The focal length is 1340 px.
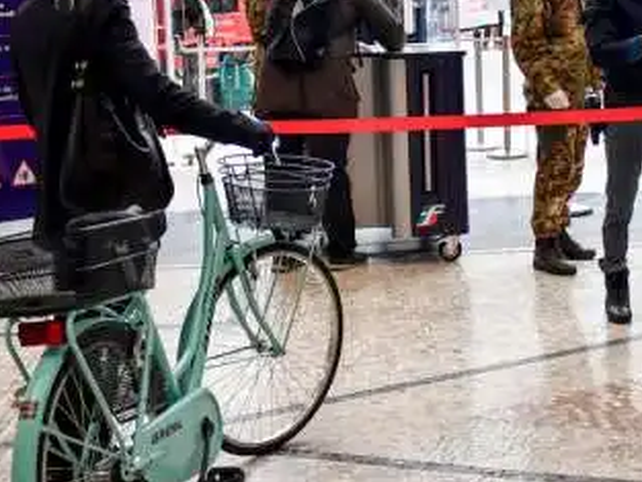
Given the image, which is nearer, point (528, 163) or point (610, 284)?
point (610, 284)

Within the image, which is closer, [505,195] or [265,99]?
[265,99]

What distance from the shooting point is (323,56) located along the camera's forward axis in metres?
6.67

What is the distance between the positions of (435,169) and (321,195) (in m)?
3.28

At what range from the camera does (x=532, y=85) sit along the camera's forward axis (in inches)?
238

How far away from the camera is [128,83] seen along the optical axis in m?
3.24

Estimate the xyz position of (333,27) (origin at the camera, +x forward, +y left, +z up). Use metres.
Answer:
(6.66, -0.06, 1.06)

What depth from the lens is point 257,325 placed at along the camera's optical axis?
12.8ft

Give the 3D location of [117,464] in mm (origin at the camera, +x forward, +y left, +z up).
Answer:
(3112, 441, -490)

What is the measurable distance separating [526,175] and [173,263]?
3.52 meters

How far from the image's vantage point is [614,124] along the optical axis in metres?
5.37

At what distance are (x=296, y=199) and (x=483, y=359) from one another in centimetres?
150

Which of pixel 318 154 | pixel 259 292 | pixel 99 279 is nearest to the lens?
pixel 99 279

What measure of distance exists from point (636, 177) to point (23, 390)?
3.20 metres

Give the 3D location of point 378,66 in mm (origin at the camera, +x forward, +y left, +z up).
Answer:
(7059, -299, 916)

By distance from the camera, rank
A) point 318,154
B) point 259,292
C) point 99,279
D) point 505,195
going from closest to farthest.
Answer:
point 99,279, point 259,292, point 318,154, point 505,195

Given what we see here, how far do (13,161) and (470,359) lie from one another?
150 inches

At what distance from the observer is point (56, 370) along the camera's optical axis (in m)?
2.91

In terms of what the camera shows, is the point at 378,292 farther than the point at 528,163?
No

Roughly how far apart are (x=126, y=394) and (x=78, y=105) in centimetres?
69

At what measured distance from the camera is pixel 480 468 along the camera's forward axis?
383 cm

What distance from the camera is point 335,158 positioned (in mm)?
6810

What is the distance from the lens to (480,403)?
4.44 metres
